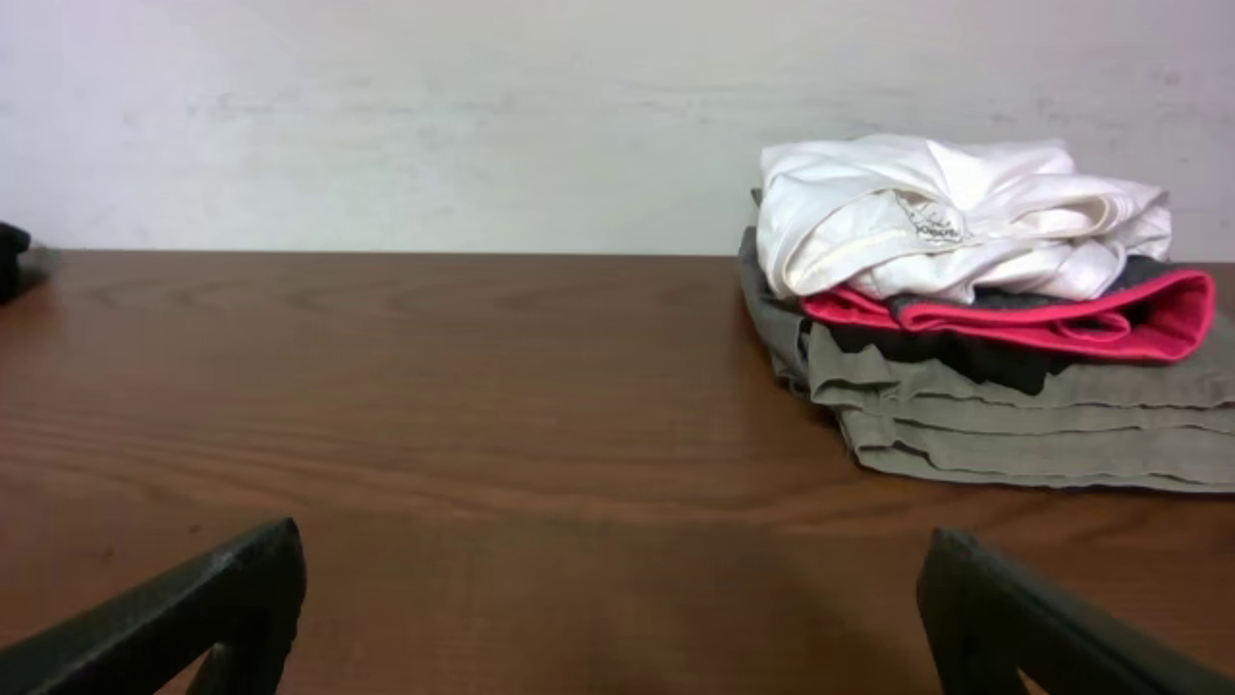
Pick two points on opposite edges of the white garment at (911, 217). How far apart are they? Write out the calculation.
True size ≈ 23.6 cm
Edges: (761, 213), (1170, 226)
Size in pixels = √((1170 - 761)² + (226 - 213)²) = 409 px
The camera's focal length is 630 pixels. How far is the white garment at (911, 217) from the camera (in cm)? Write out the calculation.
Distance from the camera = focal length × true size / size in pixels = 630 × 23.6 / 409 = 36.4 cm
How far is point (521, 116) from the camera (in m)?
0.564
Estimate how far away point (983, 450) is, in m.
0.331
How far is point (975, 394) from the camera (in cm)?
33.9
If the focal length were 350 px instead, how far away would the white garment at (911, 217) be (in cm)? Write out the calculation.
Distance from the camera = focal length × true size / size in pixels = 350 × 23.6 / 409 = 20.2 cm
